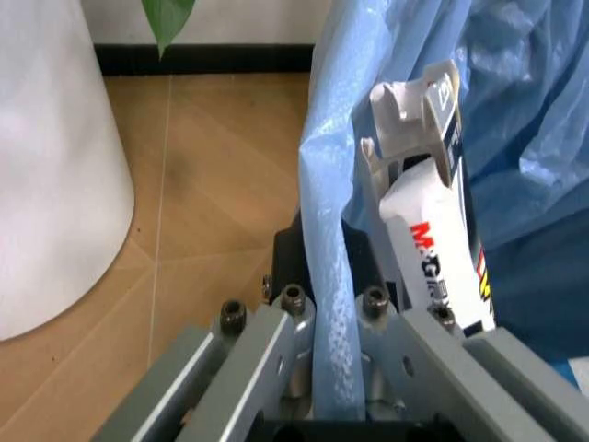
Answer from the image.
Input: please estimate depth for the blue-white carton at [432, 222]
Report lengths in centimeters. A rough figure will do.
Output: Approximately 10 centimeters.
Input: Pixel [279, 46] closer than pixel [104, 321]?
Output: No.
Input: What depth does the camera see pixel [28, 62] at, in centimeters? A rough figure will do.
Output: Approximately 30 centimeters.
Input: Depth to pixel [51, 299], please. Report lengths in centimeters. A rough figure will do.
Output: Approximately 44 centimeters.
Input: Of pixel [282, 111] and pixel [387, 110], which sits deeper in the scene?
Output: Pixel [282, 111].
